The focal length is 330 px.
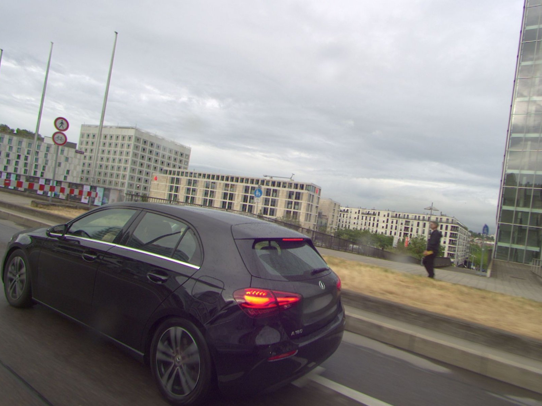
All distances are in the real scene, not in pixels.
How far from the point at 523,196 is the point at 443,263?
452 inches

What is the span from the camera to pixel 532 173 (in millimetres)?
31906

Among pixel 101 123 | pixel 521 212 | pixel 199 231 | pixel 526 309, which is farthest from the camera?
pixel 521 212

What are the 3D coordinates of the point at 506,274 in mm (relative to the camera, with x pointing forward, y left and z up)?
(19742, -14646, -4287)

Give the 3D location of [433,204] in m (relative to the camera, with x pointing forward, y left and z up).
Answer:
(33.71, -16.90, -0.14)

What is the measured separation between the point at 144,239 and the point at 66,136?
14.7 meters

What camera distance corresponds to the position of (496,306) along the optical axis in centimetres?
577

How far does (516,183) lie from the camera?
114 feet

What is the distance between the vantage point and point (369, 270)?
27.5 ft

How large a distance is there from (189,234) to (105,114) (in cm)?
1774

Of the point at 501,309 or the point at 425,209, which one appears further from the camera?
the point at 425,209

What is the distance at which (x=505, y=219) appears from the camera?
115ft

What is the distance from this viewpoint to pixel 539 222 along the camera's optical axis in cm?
3477

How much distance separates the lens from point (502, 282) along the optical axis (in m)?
15.0

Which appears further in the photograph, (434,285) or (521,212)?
(521,212)

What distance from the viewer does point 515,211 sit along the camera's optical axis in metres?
32.1

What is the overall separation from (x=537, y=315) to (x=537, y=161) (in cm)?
3432

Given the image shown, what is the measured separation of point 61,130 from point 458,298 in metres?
16.2

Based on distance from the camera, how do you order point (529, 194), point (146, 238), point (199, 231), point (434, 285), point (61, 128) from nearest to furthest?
point (199, 231)
point (146, 238)
point (434, 285)
point (61, 128)
point (529, 194)

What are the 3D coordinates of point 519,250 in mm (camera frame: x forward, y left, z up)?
(37396, -29248, -5346)

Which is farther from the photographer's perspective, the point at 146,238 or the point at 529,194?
the point at 529,194

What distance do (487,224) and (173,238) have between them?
738 inches

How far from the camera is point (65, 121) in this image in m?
15.2
